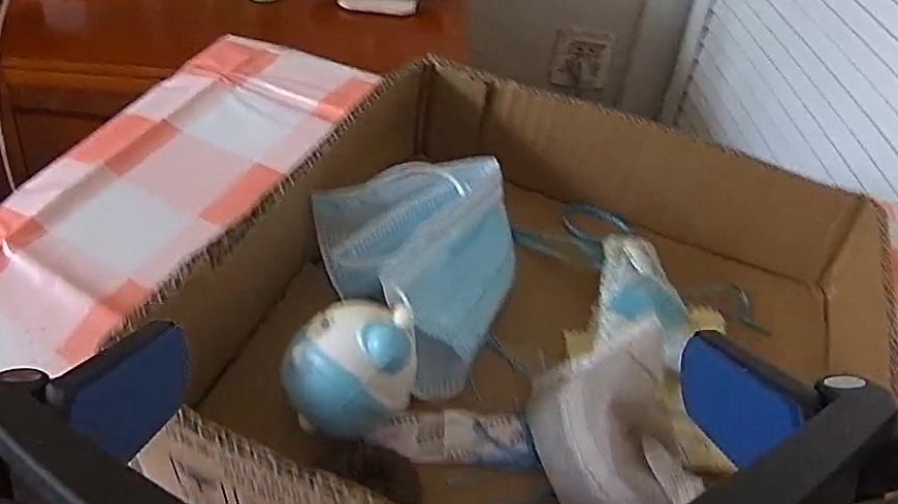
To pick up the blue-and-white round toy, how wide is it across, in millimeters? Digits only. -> 44
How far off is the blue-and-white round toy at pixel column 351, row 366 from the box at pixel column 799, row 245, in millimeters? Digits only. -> 244
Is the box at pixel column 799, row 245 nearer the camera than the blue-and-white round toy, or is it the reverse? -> blue-and-white round toy
